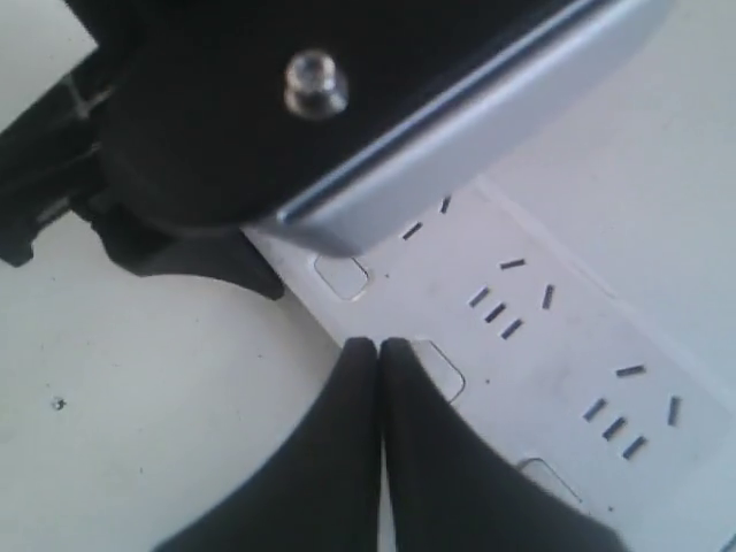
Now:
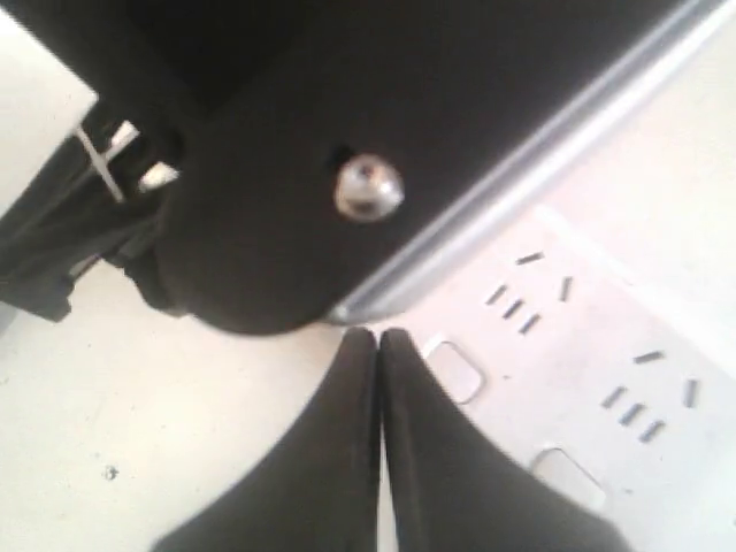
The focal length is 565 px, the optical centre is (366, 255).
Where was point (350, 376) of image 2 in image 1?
on the gripper
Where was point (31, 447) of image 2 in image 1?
out of view
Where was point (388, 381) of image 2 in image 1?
on the gripper
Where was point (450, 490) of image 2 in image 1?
on the gripper
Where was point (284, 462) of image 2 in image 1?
on the gripper
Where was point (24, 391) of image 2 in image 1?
out of view
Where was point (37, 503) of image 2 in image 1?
out of view
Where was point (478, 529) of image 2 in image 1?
on the gripper
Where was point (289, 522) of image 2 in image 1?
on the gripper
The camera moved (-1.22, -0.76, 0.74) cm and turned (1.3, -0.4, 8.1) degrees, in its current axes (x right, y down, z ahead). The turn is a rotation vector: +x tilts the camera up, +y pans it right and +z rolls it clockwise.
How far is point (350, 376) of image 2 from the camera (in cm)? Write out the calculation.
In image 1: it moves with the camera, so can't triangulate
Estimated depth ≈ 10.8 cm
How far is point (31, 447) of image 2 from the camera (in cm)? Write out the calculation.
In image 1: out of view, so can't triangulate
Estimated depth ≈ 22.2 cm
